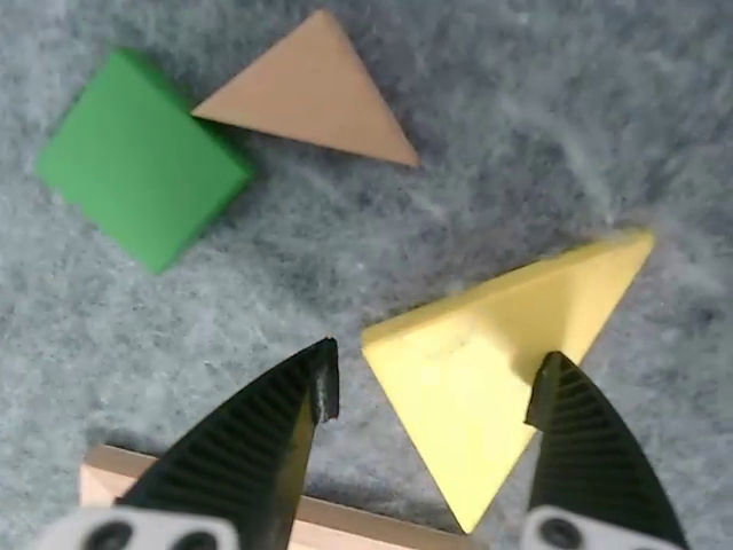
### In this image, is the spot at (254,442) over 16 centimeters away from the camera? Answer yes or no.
no

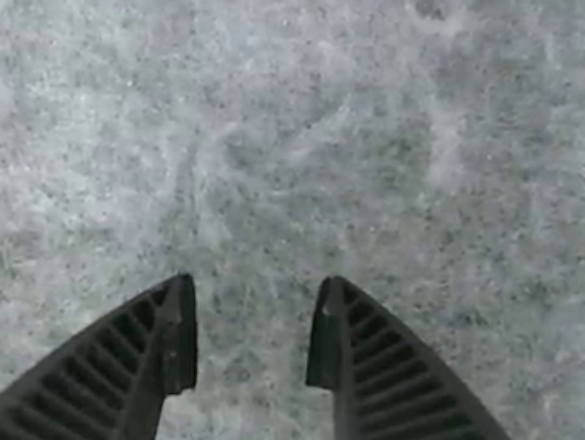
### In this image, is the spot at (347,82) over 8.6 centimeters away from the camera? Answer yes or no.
yes

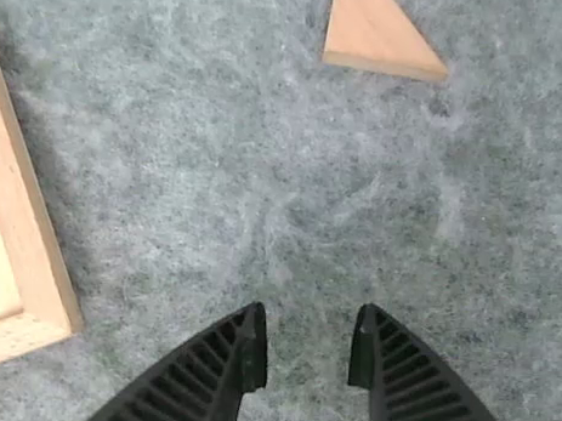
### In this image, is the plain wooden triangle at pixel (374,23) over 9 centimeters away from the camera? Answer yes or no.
yes

